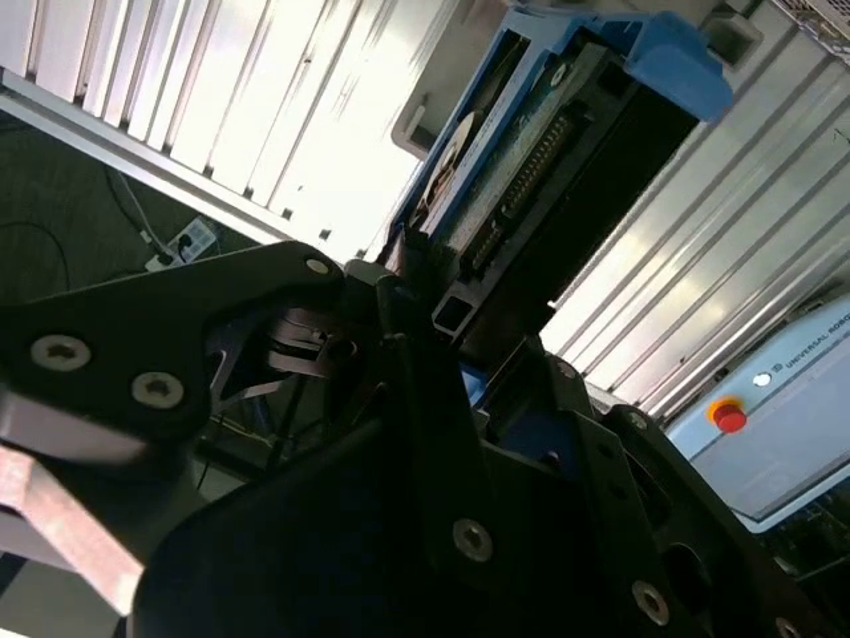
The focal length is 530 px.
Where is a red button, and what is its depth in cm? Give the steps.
Location: (727, 416)
Opposite edges: (718, 398), (735, 431)
Size in the image = sqrt((735 - 718)^2 + (431 - 398)^2) = 37 px
Physical size ≈ 3.7 cm
Depth = focal length * physical size / size in the image = 530 * 3.7 / 37 = 53.0 cm
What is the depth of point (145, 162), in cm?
48.6
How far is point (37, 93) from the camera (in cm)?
45.2
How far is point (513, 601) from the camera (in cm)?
6.6
